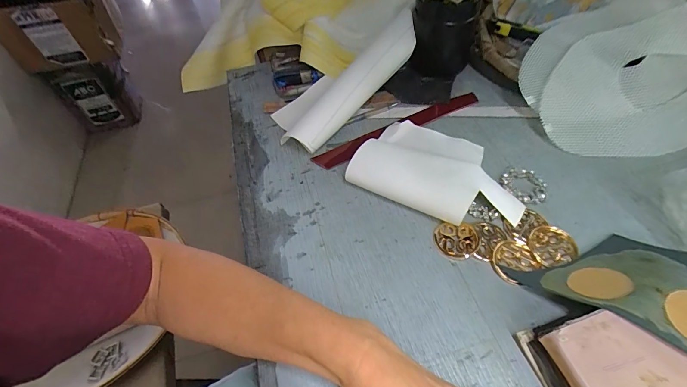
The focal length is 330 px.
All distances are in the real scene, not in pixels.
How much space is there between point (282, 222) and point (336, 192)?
7.4cm

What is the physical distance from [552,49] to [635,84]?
10.9 cm

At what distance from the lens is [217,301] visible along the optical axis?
273 millimetres

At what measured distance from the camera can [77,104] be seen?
5.250 ft

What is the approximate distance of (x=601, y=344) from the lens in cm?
25.1

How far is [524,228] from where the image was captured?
35.8 cm

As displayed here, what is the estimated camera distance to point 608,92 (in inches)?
16.54

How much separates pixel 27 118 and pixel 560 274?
66.61 inches

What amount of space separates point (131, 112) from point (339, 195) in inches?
66.04

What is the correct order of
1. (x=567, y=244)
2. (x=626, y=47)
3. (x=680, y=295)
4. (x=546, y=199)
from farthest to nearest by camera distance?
(x=626, y=47) > (x=546, y=199) > (x=567, y=244) > (x=680, y=295)

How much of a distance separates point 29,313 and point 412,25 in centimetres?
52.3

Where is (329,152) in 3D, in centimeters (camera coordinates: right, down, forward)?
(-1.9, -5.6, 45.6)

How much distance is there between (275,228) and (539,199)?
0.30m

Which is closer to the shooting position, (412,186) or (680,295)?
(680,295)

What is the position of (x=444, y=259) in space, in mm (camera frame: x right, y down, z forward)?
(106, 69, 344)

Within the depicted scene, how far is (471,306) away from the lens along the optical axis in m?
0.32

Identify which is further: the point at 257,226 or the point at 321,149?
the point at 321,149

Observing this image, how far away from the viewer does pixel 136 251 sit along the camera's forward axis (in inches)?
11.20

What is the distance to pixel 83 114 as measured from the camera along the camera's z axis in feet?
5.39

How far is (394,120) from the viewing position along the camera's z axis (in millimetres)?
478

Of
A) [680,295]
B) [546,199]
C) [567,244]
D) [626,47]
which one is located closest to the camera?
[680,295]

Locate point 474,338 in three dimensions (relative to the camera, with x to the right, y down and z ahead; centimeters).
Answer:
(11.8, 13.0, 29.8)

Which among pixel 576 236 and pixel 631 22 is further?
pixel 631 22
